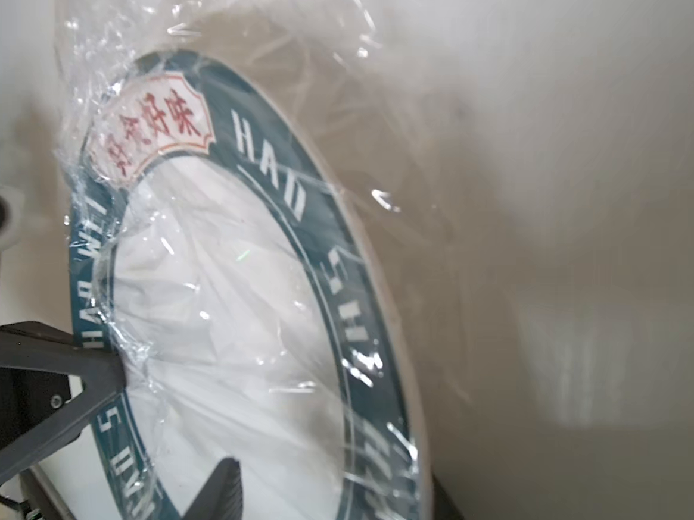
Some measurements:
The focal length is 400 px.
Question: What's the straight-line gap from fingertip to the plastic wrap seen at (257, 241), in centimeters? Number only.
Answer: 5.6

